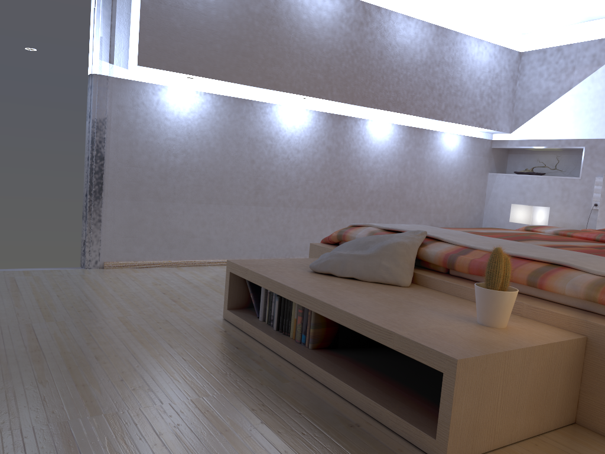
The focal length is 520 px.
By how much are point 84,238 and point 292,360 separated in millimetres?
2105

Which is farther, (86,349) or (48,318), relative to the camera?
(48,318)

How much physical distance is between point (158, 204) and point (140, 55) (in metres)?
1.03

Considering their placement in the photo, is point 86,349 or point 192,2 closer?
point 86,349

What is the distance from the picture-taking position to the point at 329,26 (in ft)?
13.5

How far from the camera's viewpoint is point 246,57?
3781 mm

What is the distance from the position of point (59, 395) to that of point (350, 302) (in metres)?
1.03

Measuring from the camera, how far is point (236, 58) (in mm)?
3739

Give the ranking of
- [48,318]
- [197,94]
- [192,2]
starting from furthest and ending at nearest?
1. [197,94]
2. [192,2]
3. [48,318]

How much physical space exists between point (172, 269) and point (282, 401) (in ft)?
7.32

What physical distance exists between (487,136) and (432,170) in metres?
0.89

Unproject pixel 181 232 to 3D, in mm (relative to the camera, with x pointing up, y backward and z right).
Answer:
(-42, -3920, -904)

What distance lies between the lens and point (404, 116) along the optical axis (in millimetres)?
4833

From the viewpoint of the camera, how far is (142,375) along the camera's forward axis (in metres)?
1.89

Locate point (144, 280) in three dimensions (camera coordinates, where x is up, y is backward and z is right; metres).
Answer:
(-0.35, -3.39, -1.02)

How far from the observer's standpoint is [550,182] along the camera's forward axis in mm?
5106

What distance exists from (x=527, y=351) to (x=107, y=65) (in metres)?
3.10

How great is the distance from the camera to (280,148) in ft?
14.0

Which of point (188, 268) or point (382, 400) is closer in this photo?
point (382, 400)

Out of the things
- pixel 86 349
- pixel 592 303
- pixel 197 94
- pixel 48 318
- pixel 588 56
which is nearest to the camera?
pixel 592 303

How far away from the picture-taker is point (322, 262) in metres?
2.48

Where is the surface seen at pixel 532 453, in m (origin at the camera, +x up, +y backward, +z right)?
(-0.67, -1.56, 0.69)

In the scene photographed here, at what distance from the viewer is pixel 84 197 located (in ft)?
11.7
